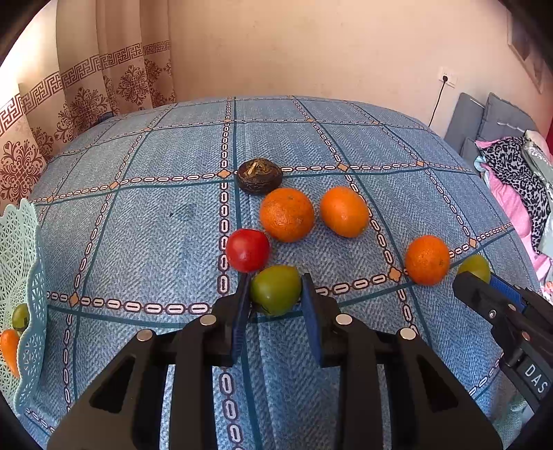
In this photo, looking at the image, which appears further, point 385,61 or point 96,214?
point 385,61

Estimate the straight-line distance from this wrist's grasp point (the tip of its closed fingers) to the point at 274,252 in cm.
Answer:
2.6

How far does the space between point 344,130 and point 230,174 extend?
0.630ft

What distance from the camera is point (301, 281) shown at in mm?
115

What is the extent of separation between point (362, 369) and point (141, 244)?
0.16 meters

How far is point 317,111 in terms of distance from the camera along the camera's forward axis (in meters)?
0.33

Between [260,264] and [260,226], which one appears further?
[260,226]

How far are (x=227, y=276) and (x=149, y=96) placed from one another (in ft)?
2.35

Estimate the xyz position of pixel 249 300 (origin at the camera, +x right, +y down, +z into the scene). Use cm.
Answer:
(-1.3, 3.9, 10.8)

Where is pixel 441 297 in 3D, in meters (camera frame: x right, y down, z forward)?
(0.137, 0.058, 0.127)

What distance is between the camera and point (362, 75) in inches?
31.68

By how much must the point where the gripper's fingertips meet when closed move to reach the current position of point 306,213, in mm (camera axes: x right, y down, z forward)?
(22, -44, 12)

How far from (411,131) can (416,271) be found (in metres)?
0.32

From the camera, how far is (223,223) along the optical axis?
165 mm

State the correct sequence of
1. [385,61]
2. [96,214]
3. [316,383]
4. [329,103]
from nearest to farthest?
1. [316,383]
2. [96,214]
3. [329,103]
4. [385,61]

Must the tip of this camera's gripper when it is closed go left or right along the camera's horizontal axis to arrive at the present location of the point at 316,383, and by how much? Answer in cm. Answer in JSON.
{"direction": "right", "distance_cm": 2.4}

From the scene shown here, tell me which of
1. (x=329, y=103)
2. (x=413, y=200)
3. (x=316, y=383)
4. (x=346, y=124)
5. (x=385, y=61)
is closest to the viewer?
(x=316, y=383)

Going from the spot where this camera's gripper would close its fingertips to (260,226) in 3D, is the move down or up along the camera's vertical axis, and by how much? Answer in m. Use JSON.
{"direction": "up", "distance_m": 0.035}

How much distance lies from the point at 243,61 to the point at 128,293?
101.7cm

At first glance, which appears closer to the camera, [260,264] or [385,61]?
[260,264]

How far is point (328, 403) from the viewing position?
3.42 inches

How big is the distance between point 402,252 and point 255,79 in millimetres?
996

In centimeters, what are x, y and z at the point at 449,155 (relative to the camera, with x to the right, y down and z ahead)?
(32.2, -13.1, 27.5)

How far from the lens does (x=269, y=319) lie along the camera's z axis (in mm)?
120

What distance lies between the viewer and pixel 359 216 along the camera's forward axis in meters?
0.15

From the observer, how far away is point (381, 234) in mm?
166

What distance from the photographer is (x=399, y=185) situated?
0.21 metres
